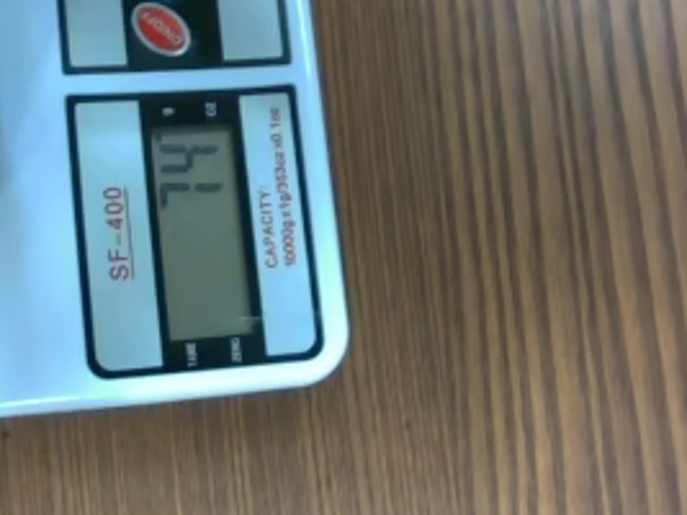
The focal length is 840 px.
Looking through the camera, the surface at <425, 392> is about 22.0 cm away.
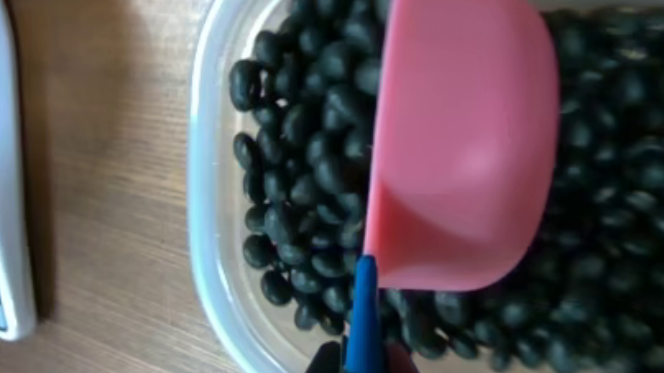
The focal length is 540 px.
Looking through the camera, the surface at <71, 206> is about 27.3 cm away.
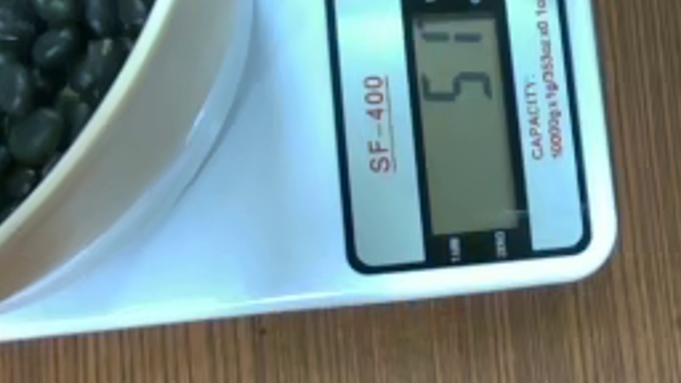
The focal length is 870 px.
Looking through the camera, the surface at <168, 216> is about 20.7 cm away.
